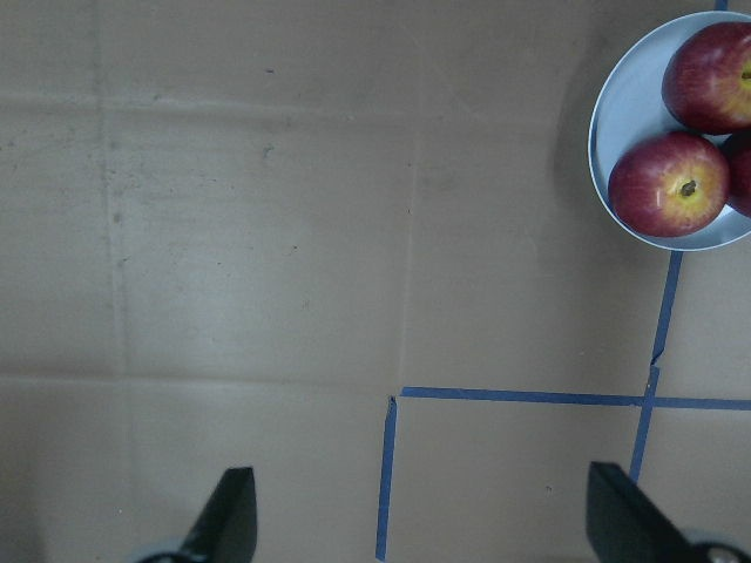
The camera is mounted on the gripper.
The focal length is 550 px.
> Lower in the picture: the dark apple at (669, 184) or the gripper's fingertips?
In the picture, the gripper's fingertips appear lower than the dark apple at (669, 184).
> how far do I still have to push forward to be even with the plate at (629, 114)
29.1 centimetres in the pointing direction.
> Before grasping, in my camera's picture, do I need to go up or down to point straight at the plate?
Up.
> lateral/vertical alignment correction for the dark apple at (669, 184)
19.2 centimetres to the right and 10.4 centimetres up.
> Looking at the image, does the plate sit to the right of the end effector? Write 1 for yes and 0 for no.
1
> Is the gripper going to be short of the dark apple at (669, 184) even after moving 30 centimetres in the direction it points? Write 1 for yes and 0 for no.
0
